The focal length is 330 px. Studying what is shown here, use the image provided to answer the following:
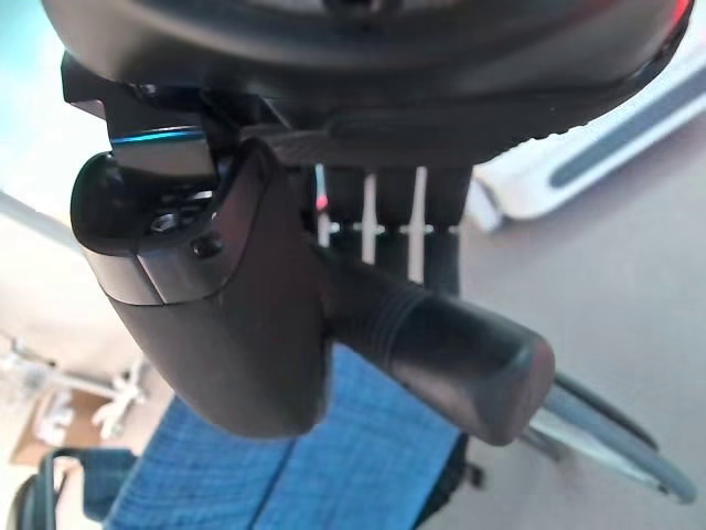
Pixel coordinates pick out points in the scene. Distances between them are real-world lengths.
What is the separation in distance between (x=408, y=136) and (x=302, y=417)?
7.4cm

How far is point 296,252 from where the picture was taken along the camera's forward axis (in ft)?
0.243

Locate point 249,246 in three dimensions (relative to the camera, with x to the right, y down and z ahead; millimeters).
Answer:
(-20, -6, 64)

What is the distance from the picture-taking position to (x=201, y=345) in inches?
2.79

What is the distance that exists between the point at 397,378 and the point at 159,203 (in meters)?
0.066

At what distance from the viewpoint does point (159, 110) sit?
0.060 metres

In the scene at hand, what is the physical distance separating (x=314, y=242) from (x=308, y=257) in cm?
2.6

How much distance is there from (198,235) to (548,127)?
6.6 cm

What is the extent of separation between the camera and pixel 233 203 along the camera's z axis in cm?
6.1

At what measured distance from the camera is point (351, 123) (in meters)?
0.060

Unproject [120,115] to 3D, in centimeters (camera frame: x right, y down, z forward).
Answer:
(-4.3, -3.0, 6.1)

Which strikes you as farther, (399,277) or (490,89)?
(399,277)

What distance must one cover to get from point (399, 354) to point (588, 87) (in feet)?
0.205

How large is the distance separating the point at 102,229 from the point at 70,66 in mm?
34

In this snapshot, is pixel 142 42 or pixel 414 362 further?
pixel 414 362

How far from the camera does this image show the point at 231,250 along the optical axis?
6.1cm

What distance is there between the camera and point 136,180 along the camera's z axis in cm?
6.4

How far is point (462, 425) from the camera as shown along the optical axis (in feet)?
0.262

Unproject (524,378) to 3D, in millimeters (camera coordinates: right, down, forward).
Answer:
(38, 23, 74)

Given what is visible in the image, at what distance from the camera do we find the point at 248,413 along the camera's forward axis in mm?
83
